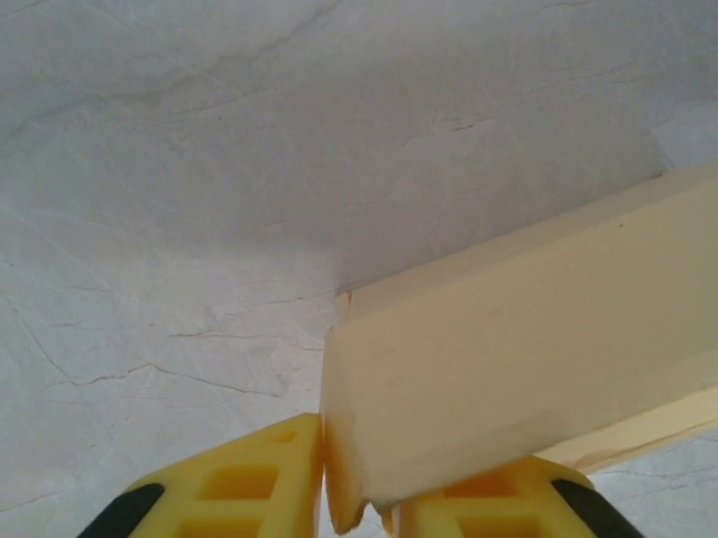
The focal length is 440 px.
pixel (320, 44) observed depth - 18.8 cm
estimated 3D distance, pixel (379, 411) to pixel (93, 471) - 18.7 cm
depth reading for pixel (93, 471) - 19.7 cm
pixel (22, 296) depth value - 19.4 cm
camera depth of pixel (539, 86) - 18.8 cm
pixel (379, 411) range from camera - 7.2 cm
true distance pixel (266, 319) to pixel (561, 44) - 17.5 cm
pixel (561, 44) camera range - 18.7 cm
